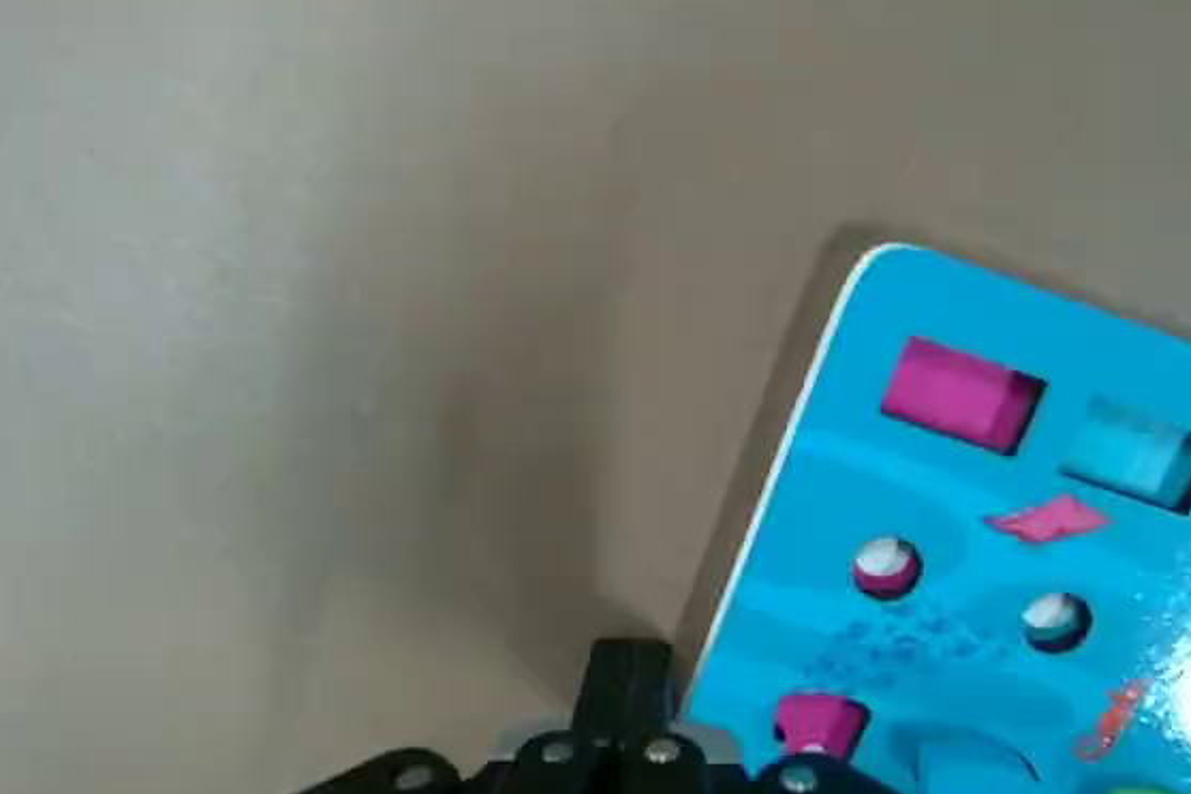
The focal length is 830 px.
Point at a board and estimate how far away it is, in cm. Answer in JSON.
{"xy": [1053, 531], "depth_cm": 14.5}
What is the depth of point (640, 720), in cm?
12.0
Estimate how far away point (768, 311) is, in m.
0.142
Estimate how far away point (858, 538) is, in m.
0.145
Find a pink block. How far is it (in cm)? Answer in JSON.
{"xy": [963, 394], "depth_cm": 14.1}
